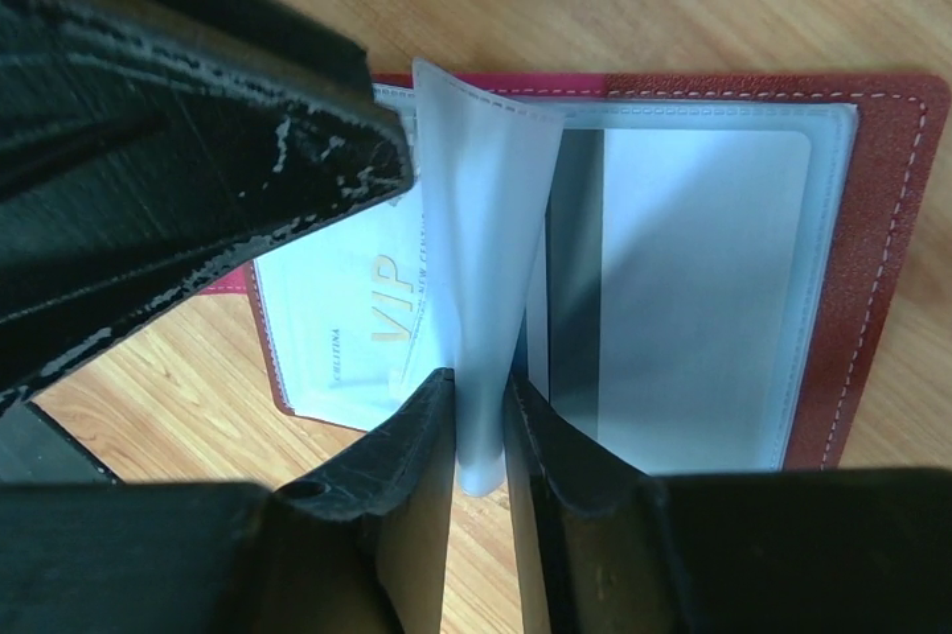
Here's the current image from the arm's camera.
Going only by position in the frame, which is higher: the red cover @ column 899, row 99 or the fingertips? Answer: the red cover @ column 899, row 99
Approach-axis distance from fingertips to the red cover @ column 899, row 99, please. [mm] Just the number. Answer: 10
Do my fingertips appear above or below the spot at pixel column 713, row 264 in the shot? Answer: below
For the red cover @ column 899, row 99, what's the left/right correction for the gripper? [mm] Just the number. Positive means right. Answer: 78
